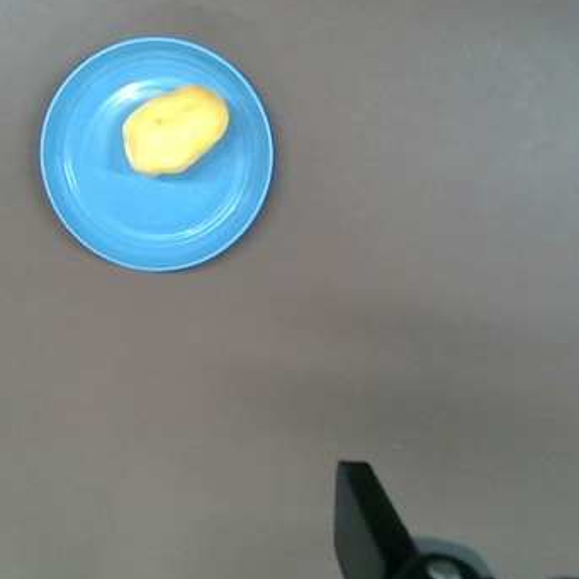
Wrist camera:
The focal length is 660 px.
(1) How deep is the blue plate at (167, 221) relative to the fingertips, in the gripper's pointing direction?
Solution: about 428 mm
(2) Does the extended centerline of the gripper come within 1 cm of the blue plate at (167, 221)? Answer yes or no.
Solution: no
